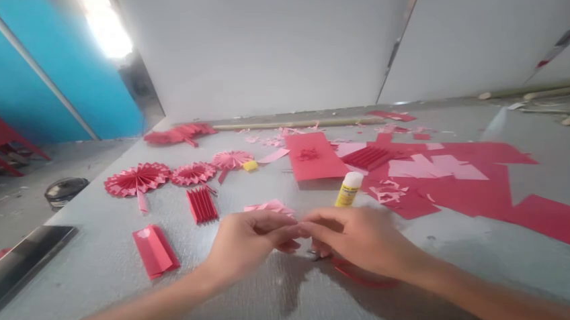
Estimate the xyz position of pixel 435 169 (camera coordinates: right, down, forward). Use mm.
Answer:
(293, 31, 496)

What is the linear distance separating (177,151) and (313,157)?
1.231ft

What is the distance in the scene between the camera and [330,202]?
1.298 ft

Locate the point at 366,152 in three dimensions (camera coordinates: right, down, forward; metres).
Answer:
(0.184, -0.019, 0.558)

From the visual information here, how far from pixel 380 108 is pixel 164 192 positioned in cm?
82.9

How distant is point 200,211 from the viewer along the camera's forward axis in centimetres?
34.1

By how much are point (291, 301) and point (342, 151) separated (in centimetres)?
43.3

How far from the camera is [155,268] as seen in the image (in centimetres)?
24.0

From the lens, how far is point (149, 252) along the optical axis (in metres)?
0.26

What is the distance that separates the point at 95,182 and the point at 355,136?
710mm

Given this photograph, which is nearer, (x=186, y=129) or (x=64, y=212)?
(x=64, y=212)

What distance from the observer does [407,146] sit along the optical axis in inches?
23.64

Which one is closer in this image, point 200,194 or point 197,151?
point 200,194

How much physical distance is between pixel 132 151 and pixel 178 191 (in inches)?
13.41

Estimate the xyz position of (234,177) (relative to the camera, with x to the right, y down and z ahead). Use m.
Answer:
(-0.113, 0.051, 0.468)

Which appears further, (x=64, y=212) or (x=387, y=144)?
(x=387, y=144)

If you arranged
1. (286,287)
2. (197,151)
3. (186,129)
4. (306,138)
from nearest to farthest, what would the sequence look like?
1. (286,287)
2. (197,151)
3. (306,138)
4. (186,129)

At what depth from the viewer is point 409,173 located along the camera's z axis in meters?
0.48

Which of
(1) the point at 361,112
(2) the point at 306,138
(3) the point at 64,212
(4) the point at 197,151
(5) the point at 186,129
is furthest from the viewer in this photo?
(1) the point at 361,112

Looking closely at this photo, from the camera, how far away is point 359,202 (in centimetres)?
39.5

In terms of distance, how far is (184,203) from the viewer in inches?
14.96

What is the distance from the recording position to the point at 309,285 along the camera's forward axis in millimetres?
245

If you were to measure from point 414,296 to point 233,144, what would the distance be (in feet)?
1.80
